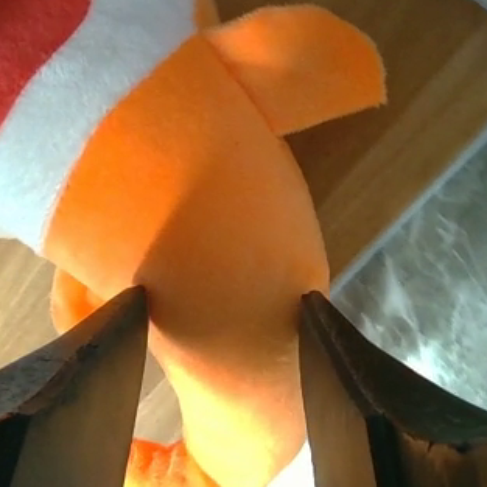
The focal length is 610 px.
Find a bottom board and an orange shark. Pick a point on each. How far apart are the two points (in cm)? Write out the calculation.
Bottom board: at (417, 139), depth ≈ 17.8 cm
Orange shark: at (139, 139), depth ≈ 13.9 cm
Difference in the image plane ≈ 7.5 cm
Depth difference = 17.8 - 13.9 = 3.9 cm
Total distance = √(difference in the image plane² + depth difference²) = √(7.5² + 3.9²) = 8.5 cm
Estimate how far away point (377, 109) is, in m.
0.18
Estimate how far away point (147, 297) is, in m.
0.15
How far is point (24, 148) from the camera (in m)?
0.14
